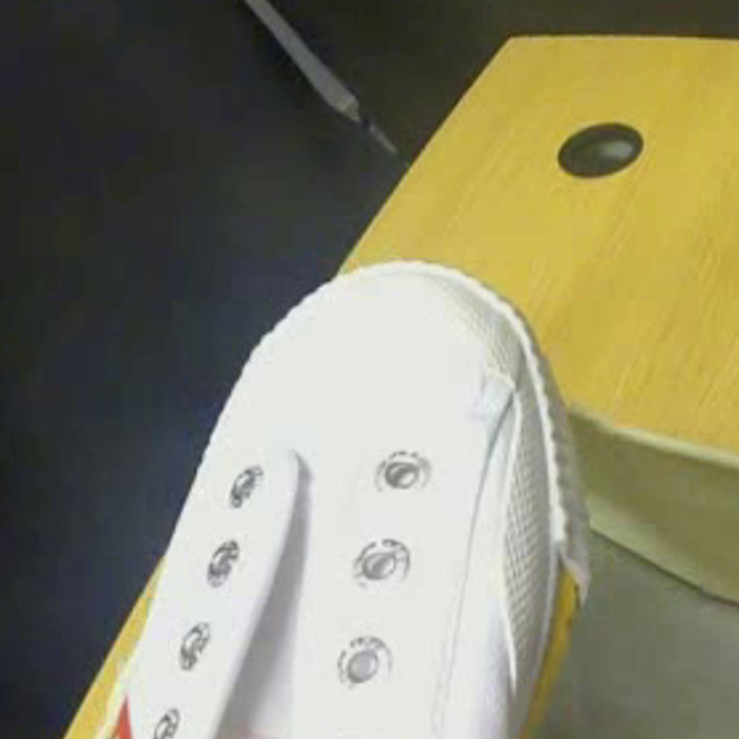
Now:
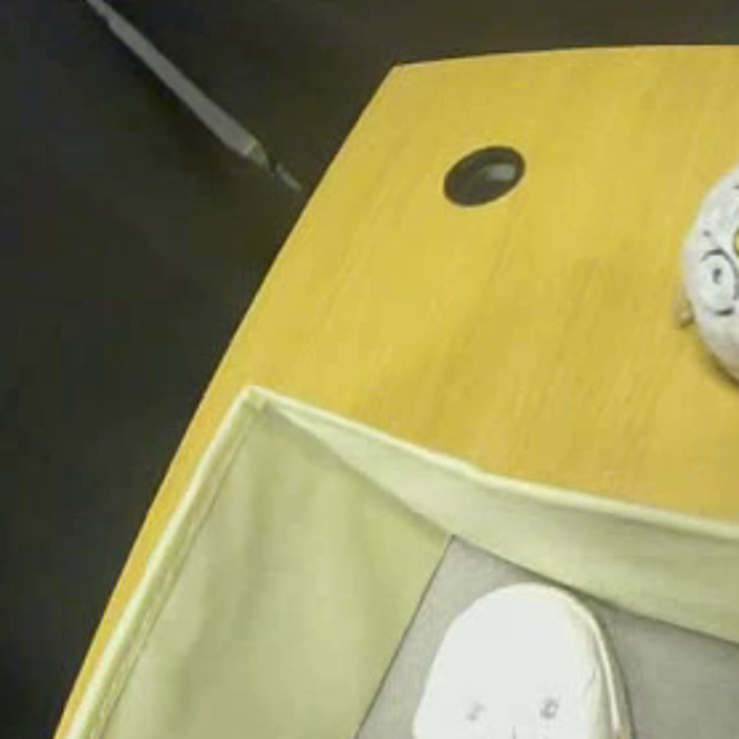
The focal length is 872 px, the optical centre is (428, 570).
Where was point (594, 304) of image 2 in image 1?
[707, 286]
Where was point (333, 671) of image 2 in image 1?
hidden
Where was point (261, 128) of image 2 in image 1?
[362, 87]
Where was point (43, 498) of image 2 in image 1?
[103, 439]
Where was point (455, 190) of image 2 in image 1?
[569, 162]
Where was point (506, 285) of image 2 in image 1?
[616, 261]
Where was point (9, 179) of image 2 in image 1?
[106, 115]
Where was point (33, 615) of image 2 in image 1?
[78, 557]
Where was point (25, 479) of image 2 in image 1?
[87, 419]
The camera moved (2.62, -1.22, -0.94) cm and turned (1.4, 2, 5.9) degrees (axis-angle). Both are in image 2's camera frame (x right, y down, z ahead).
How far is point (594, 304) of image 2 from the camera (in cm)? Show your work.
Match in image 1: (707, 286)
Lens distortion: too large to triangulate
Depth by eye: about 44.1 cm
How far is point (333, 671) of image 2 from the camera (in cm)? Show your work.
Match in image 1: hidden, so can't triangulate
Depth by eye: about 37.7 cm
